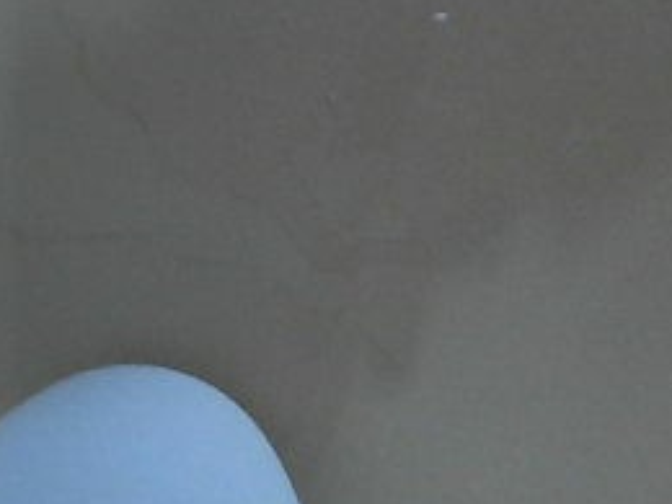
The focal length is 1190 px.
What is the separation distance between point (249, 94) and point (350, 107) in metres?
0.018

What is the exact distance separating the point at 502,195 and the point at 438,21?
3.3 cm

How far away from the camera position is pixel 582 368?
226mm

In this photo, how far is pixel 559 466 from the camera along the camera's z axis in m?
0.232

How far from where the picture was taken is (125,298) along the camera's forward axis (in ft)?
0.721

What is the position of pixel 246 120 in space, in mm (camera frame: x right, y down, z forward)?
(-16, -23, 210)

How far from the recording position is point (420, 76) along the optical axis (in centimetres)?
20.8

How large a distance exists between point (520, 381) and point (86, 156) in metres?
0.090

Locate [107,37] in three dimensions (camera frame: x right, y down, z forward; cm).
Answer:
(-4.0, -3.8, 20.4)

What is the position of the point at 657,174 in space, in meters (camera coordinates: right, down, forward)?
(0.056, -0.014, 0.215)

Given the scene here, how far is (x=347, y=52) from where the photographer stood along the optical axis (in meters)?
0.206

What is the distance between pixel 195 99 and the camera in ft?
0.683

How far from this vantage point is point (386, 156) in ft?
0.697

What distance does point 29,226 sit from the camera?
8.46 inches

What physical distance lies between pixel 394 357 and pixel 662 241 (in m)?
0.052

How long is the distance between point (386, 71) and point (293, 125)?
0.019m

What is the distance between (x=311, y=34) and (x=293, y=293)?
4.8cm

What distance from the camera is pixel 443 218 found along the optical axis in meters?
0.216
